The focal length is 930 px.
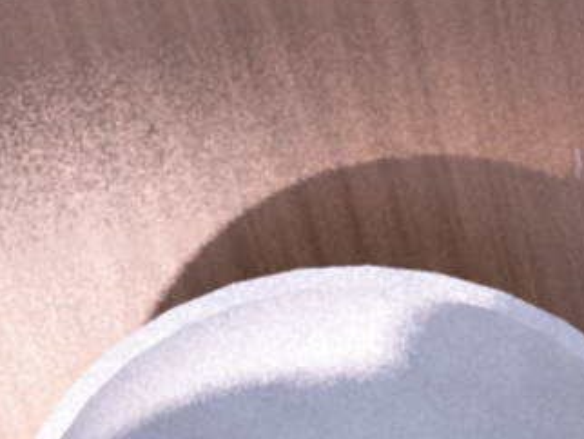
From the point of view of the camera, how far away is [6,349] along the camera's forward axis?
17.0cm

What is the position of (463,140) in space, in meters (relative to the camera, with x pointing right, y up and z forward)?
(0.028, 0.013, 0.148)

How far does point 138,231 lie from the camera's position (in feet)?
0.523

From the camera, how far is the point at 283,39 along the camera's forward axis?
0.146 m

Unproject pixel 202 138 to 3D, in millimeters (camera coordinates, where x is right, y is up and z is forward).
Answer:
(-14, 13, 153)

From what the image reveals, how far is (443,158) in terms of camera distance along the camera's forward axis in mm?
149

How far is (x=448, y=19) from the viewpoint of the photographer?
0.465ft

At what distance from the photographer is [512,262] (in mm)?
154

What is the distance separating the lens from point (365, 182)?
0.152 metres

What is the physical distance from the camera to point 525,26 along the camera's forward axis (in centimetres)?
14.1

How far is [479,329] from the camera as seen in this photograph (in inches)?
5.71
